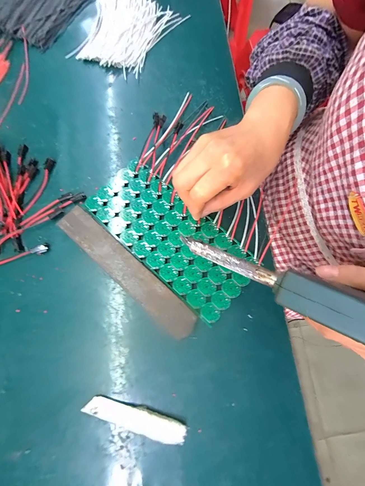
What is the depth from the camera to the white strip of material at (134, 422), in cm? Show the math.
Edge pixels: (89, 401), (185, 436)
Actual size parallel to the image plane ≈ 10.5 cm
Apparent size = √((185 - 89)² + (436 - 401)²) = 102 px
Focal length ≈ 220 px
Distance = focal length × actual size / apparent size = 220 × 10.5 / 102 = 22.6 cm
